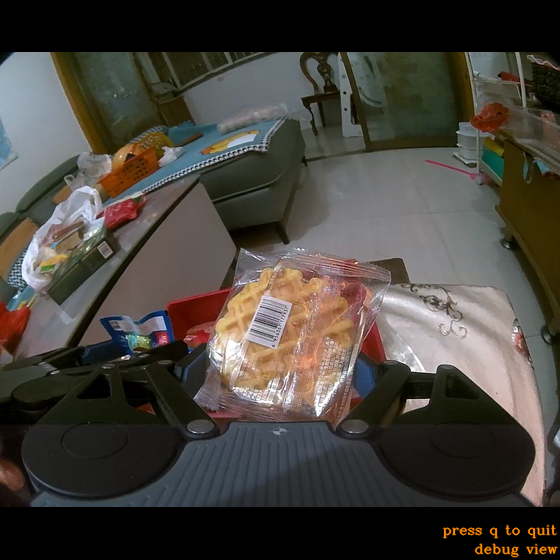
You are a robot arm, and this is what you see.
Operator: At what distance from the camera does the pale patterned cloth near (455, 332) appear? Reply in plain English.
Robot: That's 268 mm.
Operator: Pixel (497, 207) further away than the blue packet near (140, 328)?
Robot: yes
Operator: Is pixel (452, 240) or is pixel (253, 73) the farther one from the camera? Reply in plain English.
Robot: Pixel (253, 73), it's more distant.
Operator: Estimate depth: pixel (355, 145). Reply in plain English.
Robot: Looks like 1634 mm.
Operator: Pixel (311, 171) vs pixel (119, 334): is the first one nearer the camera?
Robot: no
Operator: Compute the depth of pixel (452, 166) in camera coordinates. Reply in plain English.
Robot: The camera is 1062 mm from pixel (452, 166).
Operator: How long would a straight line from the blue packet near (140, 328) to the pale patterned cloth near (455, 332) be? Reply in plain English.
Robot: ~340 mm
